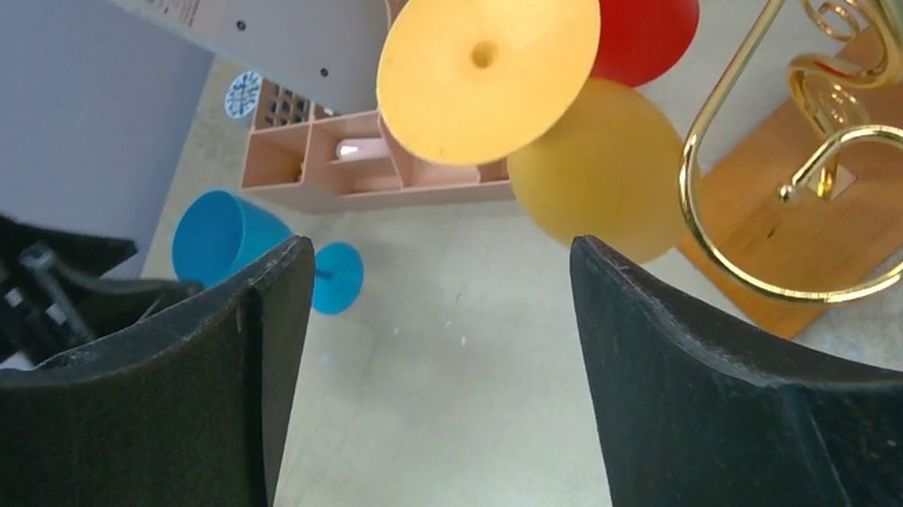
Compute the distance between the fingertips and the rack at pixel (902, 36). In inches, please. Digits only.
7.4
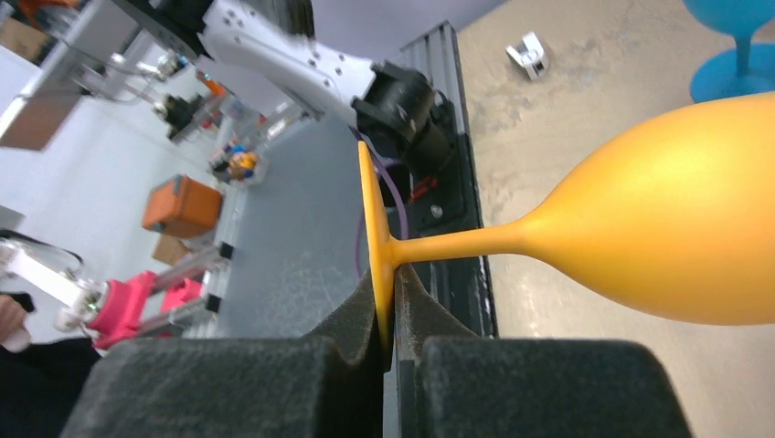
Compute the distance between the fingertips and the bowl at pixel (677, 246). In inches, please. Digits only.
3.6
